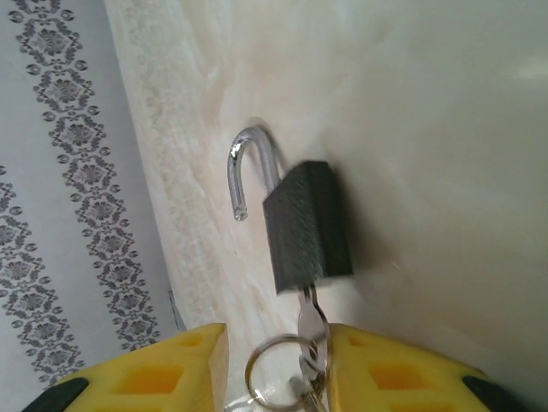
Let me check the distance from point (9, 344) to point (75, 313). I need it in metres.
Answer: 0.099 metres
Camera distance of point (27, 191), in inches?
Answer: 19.4 inches
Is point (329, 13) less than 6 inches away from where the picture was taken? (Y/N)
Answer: Y
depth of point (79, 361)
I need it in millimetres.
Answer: 613 millimetres
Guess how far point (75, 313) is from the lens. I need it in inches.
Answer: 22.9 inches
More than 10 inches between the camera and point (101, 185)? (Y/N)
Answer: Y
